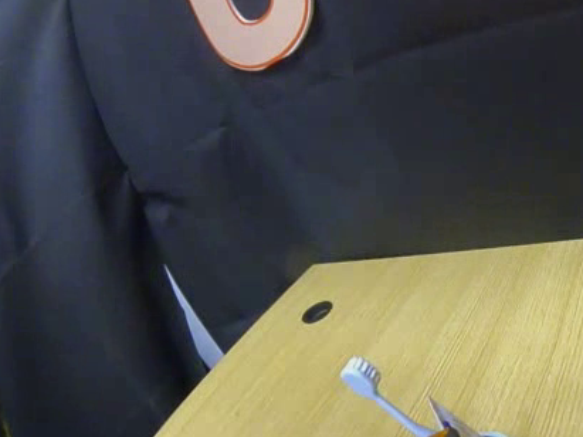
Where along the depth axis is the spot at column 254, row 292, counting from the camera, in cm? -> Around 94.8 centimetres
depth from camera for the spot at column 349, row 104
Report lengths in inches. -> Around 23.0 inches
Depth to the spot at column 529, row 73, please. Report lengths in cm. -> Around 39.6 centimetres
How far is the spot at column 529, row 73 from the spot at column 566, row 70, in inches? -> Around 1.6 inches
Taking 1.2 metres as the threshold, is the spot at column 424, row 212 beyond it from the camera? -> Nope
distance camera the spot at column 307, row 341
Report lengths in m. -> Around 0.660 metres
